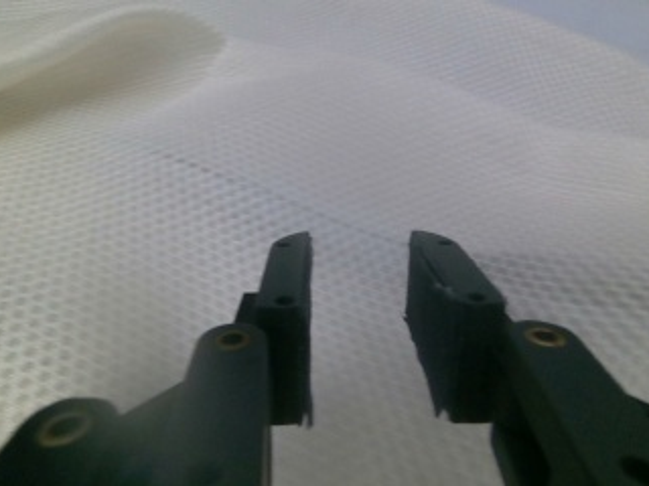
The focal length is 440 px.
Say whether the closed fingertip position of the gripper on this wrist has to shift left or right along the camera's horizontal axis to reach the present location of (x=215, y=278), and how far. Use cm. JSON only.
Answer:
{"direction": "left", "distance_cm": 4.3}

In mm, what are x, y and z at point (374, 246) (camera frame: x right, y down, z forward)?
(17, 1, 156)

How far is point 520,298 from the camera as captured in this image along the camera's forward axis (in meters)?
0.136

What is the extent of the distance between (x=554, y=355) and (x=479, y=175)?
12.0 cm

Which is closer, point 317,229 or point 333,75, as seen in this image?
point 317,229

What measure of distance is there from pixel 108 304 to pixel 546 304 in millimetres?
133

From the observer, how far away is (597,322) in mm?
128

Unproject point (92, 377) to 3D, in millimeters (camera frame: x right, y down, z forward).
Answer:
(-60, 35, 112)

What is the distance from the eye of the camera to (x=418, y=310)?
9.4 centimetres

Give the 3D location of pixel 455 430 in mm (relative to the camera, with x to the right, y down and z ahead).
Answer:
(30, 43, 100)

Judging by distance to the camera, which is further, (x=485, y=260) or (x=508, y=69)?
(x=508, y=69)

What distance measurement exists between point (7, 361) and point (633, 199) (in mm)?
216

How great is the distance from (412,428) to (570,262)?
0.272 ft

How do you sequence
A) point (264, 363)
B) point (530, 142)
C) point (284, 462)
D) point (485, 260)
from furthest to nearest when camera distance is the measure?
1. point (530, 142)
2. point (485, 260)
3. point (284, 462)
4. point (264, 363)

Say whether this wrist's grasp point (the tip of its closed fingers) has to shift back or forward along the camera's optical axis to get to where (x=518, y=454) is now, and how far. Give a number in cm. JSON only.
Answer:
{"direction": "back", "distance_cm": 4.5}

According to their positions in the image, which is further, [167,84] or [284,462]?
[167,84]

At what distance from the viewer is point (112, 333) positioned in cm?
12.5

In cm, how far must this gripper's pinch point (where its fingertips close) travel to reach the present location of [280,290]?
3.6

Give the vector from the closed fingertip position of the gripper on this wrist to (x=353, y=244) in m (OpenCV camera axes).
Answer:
(0.002, -0.006, 0.044)

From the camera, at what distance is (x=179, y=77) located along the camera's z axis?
0.203 meters

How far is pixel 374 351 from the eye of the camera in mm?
122

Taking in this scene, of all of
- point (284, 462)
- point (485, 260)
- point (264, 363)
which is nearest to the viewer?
point (264, 363)

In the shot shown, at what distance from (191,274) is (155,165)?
0.178 feet

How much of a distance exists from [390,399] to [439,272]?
4.2cm

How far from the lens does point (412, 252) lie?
103 mm

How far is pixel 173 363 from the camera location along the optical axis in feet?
0.386

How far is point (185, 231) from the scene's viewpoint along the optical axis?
0.158 meters
